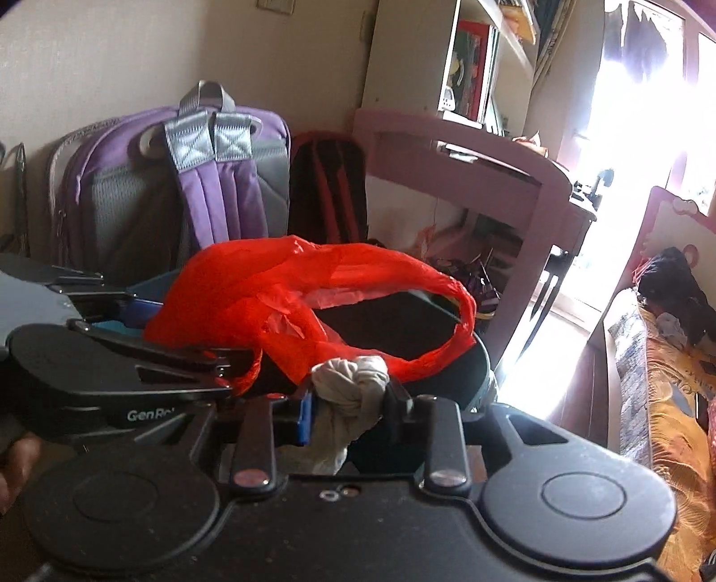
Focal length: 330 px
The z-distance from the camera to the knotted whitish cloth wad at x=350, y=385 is 12.2 cm.
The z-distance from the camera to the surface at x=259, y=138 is 33.5 cm.
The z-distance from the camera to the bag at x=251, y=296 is 16.7 cm.
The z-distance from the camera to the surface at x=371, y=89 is 66.0 cm.
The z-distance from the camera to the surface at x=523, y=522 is 4.2 cm.
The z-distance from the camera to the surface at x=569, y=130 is 126.4 cm.
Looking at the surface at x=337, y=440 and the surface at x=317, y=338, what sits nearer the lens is the surface at x=337, y=440.
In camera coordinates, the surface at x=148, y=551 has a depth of 3.3 cm.
